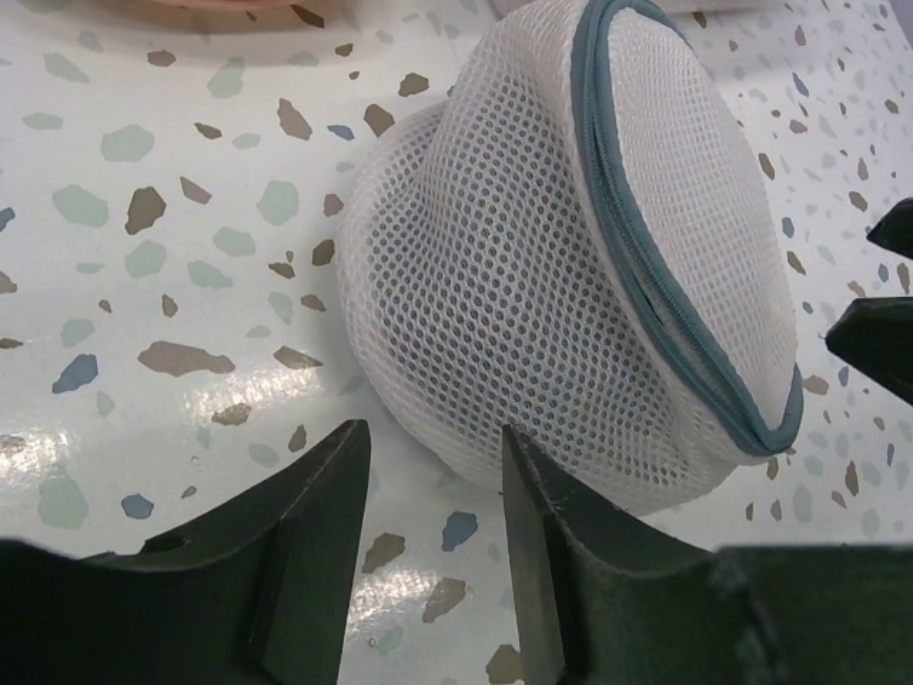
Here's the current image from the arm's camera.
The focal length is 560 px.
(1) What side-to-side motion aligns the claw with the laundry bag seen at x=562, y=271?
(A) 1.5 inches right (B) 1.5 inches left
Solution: A
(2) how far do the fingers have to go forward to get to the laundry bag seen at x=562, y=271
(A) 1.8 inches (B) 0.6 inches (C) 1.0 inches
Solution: A
